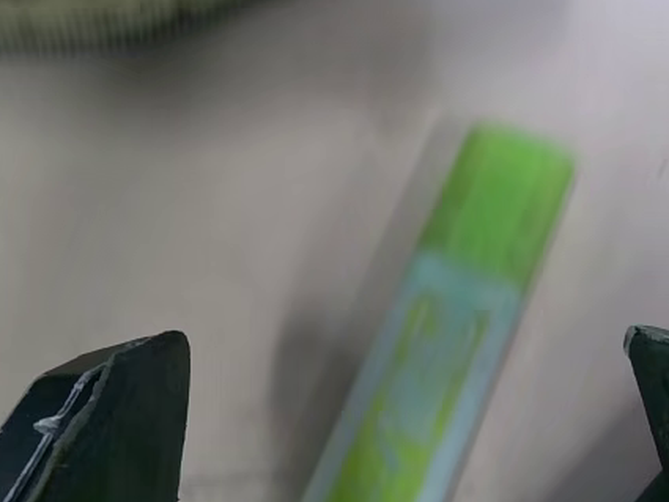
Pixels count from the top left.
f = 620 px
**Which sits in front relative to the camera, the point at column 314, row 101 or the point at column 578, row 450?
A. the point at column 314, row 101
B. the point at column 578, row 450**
B

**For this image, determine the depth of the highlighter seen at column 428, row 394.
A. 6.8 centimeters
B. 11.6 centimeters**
B

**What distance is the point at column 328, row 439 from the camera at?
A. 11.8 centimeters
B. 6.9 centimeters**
A

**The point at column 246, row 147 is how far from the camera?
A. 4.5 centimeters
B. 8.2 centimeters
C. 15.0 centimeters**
C

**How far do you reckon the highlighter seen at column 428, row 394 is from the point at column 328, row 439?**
2.1 centimeters

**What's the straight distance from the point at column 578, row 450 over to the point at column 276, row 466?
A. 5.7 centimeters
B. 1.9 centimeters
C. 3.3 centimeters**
A

